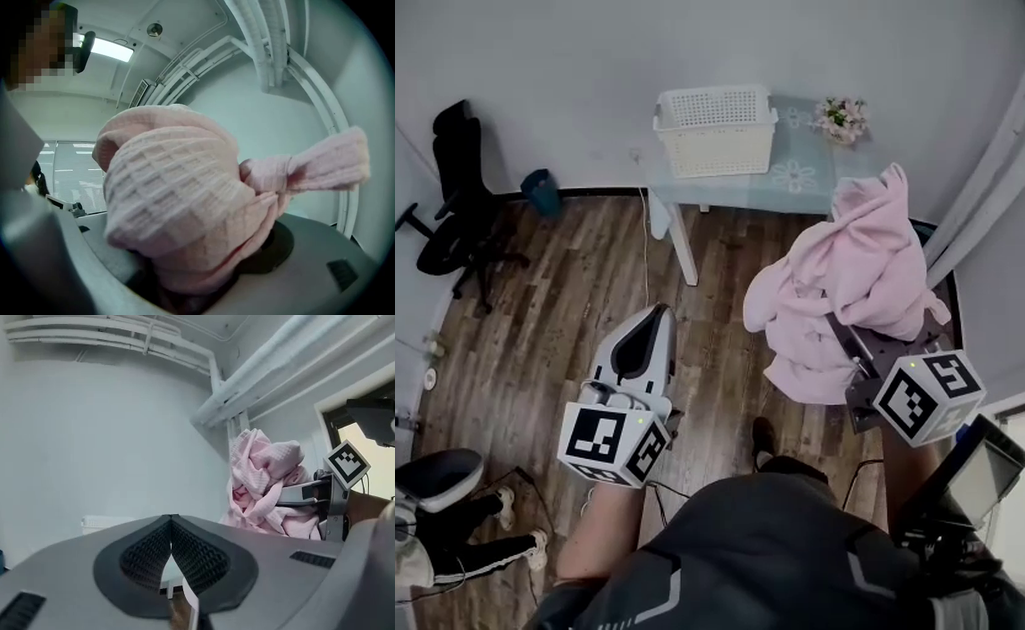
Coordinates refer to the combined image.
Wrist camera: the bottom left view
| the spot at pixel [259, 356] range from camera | 67.7 cm |
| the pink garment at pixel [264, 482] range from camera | 23.2 cm |
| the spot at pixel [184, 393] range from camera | 157.6 cm |
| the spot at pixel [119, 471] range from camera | 111.1 cm |
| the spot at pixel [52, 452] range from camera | 78.6 cm |
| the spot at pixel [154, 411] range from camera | 133.8 cm |
